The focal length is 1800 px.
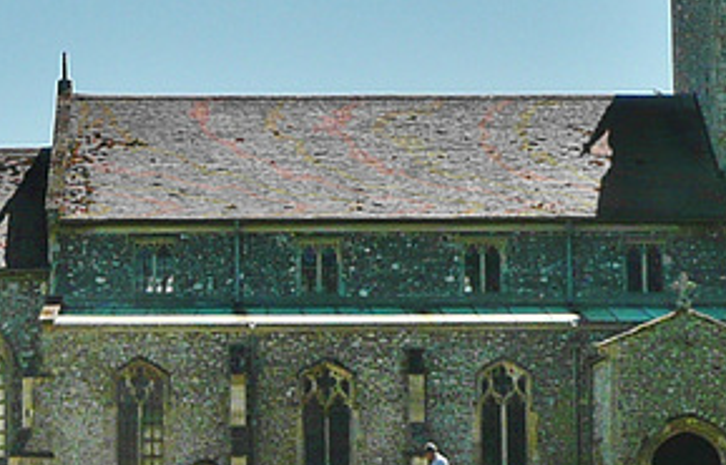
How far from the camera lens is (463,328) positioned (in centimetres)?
3765

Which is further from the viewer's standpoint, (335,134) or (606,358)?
(335,134)

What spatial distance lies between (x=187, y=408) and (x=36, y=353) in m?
4.23

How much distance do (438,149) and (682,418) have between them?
33.5 ft

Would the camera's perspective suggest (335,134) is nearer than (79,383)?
No

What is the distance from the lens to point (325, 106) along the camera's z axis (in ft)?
146

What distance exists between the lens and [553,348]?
124 ft

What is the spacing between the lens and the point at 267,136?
142 ft

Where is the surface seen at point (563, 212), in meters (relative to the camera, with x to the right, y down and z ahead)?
(4.44, -0.45, 40.20)

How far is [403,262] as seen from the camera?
4006 centimetres

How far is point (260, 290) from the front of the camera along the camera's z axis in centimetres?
3984

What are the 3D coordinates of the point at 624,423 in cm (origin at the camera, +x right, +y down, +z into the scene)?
(505, 370, 3523)

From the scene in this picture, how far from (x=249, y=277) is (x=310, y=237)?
161 centimetres

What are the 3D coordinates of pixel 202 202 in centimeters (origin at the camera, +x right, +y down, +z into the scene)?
(-361, -68, 4037)

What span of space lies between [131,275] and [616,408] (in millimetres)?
11209

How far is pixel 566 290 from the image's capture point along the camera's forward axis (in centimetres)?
3995

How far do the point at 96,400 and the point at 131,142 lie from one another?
26.3 ft

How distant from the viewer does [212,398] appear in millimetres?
37366

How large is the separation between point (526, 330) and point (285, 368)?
5075 millimetres

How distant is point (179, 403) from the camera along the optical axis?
37.2m

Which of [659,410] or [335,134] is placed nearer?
[659,410]
